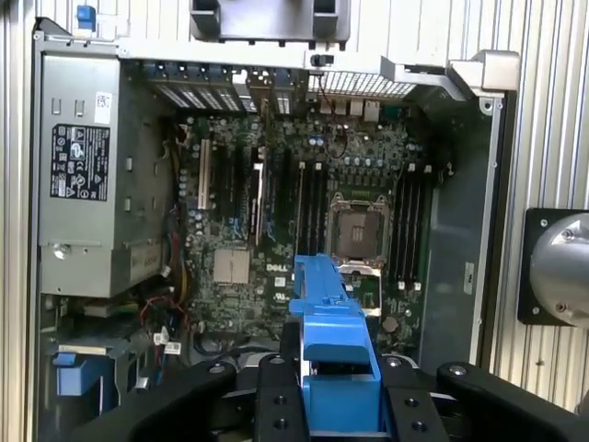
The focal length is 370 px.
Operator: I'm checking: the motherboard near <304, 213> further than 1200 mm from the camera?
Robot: No
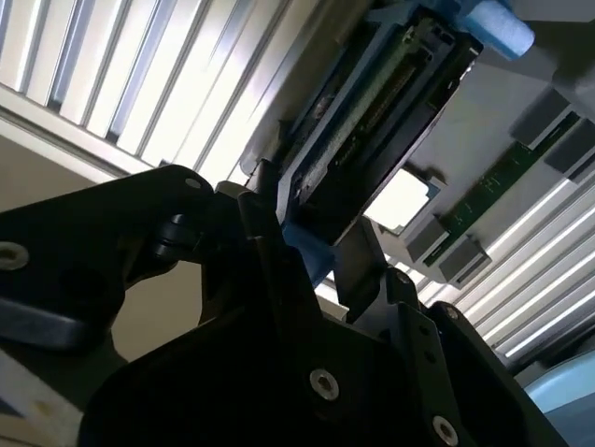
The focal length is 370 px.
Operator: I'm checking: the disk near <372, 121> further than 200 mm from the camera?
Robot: No
